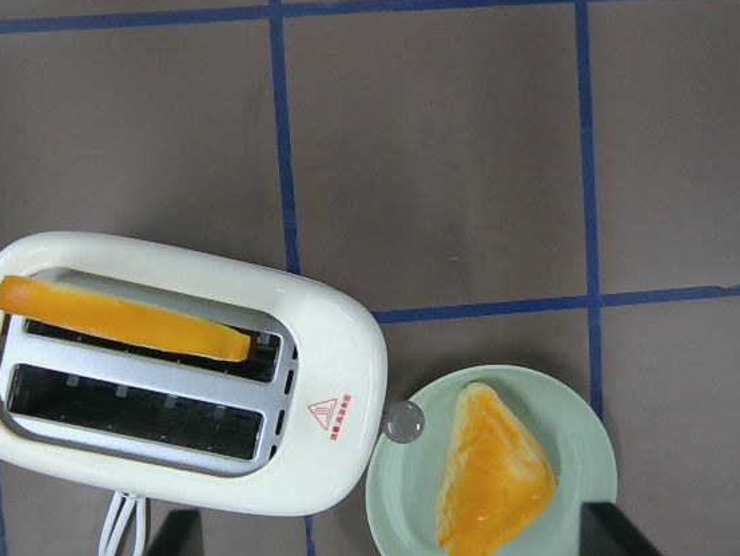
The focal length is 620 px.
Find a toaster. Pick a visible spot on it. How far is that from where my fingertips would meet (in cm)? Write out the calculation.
Where the fingertips would meet: pixel (387, 522), depth ~ 16.0 cm
Toaster: pixel (267, 433), depth ~ 32.9 cm
Ahead = object depth - fingertip depth = 32.9 - 16.0 = 16.9 cm
Right of the fingertips ~ -5.2 cm
Down from the fingertips ~ 1.7 cm
Straight-line distance = sqrt(ahead**2 + right**2 + down**2) = sqrt(16.9**2 + (-5.2)**2 + 1.7**2) = 17.8 cm
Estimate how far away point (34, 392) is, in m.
0.34
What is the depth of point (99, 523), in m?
0.49
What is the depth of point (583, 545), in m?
0.14
